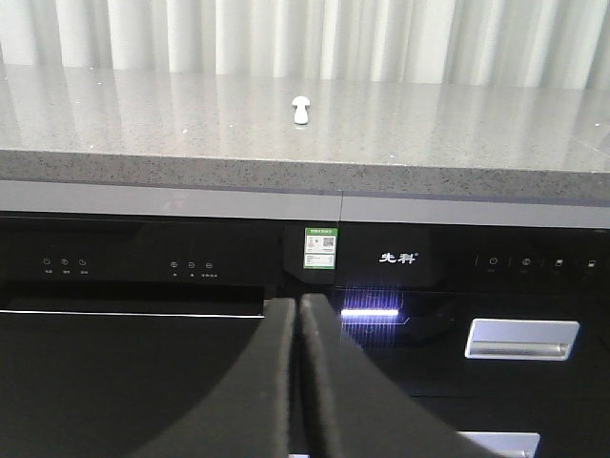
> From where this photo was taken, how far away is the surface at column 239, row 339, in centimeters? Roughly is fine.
72cm.
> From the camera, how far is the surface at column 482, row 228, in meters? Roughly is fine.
0.66m.
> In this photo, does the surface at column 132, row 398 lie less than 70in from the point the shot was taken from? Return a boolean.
True
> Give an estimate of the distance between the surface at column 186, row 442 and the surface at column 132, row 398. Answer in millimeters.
797mm.
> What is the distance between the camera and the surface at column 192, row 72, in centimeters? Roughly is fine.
119cm.
